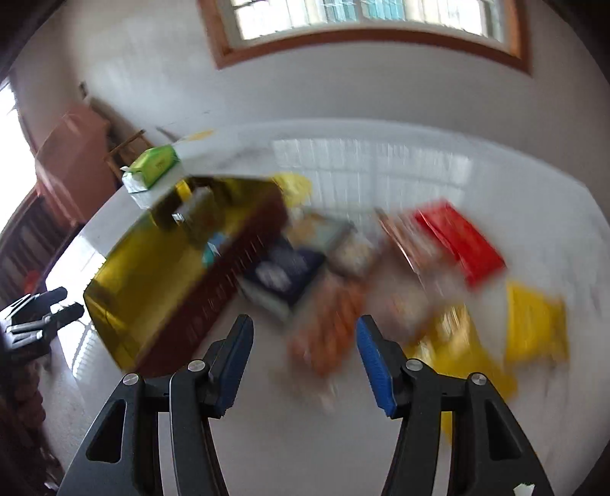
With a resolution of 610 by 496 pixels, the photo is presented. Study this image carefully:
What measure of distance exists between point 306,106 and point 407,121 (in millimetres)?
487

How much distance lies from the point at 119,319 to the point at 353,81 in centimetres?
112.5

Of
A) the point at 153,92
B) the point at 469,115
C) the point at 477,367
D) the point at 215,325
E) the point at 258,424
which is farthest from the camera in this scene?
the point at 153,92

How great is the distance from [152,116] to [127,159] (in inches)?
14.59

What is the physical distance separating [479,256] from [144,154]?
68.0cm

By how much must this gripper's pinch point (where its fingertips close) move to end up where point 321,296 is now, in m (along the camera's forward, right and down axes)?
(0.050, 0.013, -0.008)

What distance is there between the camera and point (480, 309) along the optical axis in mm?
158

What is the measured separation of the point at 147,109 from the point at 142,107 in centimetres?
7.7

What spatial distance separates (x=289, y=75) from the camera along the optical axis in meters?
0.859

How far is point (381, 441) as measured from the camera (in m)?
0.116

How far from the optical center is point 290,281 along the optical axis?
0.635ft

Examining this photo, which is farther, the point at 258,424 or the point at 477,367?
the point at 258,424

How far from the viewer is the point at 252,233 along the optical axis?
8.36 inches

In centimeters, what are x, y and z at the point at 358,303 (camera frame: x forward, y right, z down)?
(16.8, 4.1, 3.2)

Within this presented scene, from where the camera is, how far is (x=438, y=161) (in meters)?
0.311

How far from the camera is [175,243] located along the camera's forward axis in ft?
0.946

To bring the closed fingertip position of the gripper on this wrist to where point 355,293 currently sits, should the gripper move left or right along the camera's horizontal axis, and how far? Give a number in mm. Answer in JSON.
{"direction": "right", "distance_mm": 38}

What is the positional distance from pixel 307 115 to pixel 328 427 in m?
1.206

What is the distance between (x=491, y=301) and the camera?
159 mm

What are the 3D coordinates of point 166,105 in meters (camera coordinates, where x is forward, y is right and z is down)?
(1.139, -0.939, -1.056)

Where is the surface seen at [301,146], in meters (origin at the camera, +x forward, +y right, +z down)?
(0.405, -0.005, -0.212)

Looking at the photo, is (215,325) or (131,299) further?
(131,299)

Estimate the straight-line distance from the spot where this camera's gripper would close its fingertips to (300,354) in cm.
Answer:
3.9

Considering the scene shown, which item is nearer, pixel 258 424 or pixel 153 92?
pixel 258 424

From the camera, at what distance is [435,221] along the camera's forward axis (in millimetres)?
210

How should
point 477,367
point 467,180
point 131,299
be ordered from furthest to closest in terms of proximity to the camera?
point 467,180 → point 131,299 → point 477,367

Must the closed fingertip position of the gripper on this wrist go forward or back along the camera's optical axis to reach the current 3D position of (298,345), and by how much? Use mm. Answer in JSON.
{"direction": "forward", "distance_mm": 29}
